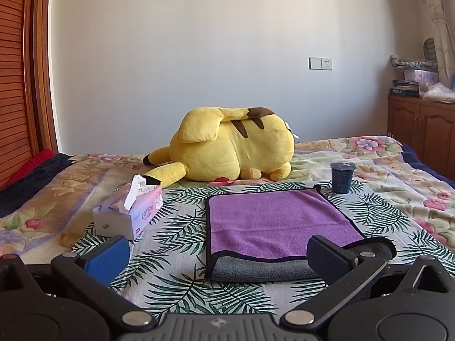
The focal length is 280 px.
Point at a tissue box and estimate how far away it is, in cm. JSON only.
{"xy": [113, 220], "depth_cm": 44.3}
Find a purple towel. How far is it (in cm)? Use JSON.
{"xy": [269, 227], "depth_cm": 47.6}
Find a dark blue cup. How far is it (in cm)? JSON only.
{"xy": [342, 171], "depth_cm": 59.5}
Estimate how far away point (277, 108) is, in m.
1.694
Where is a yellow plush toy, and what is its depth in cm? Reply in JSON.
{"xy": [245, 143], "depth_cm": 77.3}
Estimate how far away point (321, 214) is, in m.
0.509
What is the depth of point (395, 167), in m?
0.820
